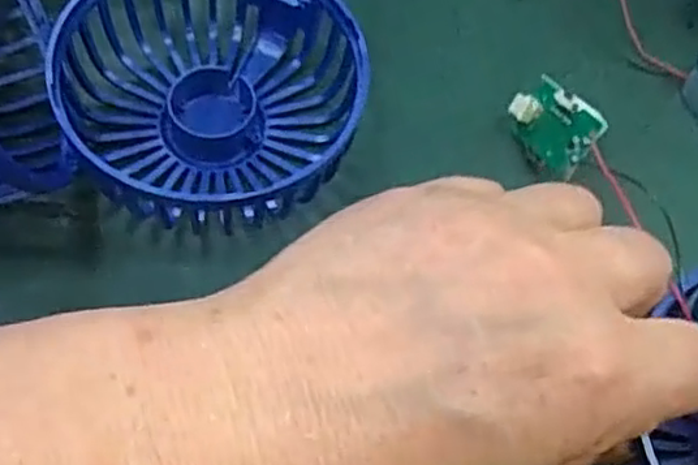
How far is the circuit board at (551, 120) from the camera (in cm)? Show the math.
Endpoints: (512, 98), (586, 157)
Real size ≈ 2.9 cm
Apparent size = √((586 − 512)² + (157 − 98)²) = 95 px
Focal length ≈ 820 px
Distance = focal length × real size ÷ apparent size = 820 × 2.9 ÷ 95 = 25.0 cm
